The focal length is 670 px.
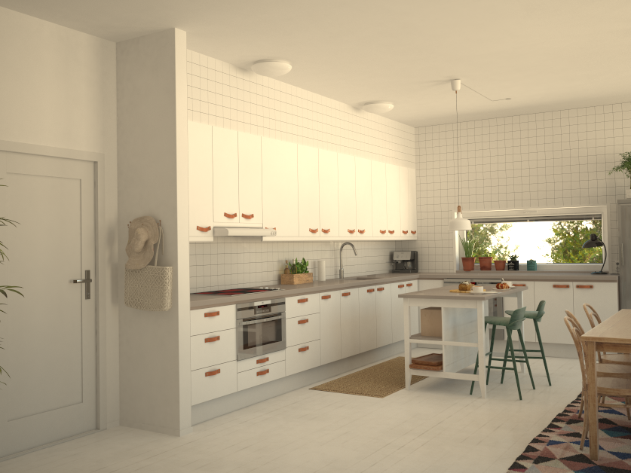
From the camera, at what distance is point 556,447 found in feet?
14.0

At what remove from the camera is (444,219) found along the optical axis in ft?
29.2

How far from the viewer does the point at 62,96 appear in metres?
4.62

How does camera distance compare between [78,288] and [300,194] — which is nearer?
[78,288]

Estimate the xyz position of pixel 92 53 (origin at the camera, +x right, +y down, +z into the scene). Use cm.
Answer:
(-164, -134, 485)

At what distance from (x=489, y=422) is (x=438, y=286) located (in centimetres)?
347

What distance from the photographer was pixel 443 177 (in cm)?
889

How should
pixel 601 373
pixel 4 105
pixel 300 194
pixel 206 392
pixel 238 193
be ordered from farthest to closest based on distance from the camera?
pixel 300 194, pixel 238 193, pixel 206 392, pixel 601 373, pixel 4 105

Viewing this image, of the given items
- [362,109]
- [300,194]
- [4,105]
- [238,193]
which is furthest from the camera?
[362,109]

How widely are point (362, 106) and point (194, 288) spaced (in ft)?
10.3

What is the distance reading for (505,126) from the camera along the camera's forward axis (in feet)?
27.8

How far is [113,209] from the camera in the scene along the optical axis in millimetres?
4996

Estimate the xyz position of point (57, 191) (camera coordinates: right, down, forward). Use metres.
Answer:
(-1.80, -0.31, 4.62)

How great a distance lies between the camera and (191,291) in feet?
18.7

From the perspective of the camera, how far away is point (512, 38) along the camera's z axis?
17.1 feet

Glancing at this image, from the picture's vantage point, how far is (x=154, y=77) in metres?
4.83

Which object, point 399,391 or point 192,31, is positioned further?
point 399,391

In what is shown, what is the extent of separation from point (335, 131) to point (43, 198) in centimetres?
355

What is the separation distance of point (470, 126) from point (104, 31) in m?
5.29

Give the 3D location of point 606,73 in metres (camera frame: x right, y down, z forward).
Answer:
(2.75, -1.54, 6.36)

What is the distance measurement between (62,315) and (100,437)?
35.4 inches

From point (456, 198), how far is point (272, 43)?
436 centimetres

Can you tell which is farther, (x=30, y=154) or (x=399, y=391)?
(x=399, y=391)
